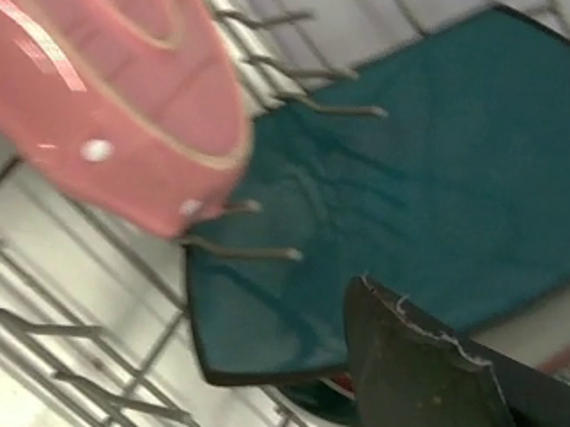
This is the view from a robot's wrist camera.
Operator: quick check: point (312, 112) or the dark teal square plate located at (452, 185) closer to cam? Return JSON.
Robot: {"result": "dark teal square plate located at (452, 185)"}
Operator: camera to point (514, 61) distance pls
Report lengths in centimetres. Round it. Return JSON.
Robot: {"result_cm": 31}
Operator: Tell me how far into the scene point (466, 78) sits, measured from the camera. Report lengths in centimetres. Round it. Return JSON.
Robot: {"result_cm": 32}
Operator: How far apart, point to point, are point (514, 61) and the dark teal square plate located at (452, 185) in centimetres? Round it. Return JSON.
Robot: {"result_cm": 7}
Operator: distance point (312, 112) and point (429, 357)
Report lengths in centimetres. Round it. Return JSON.
Robot: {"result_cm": 26}
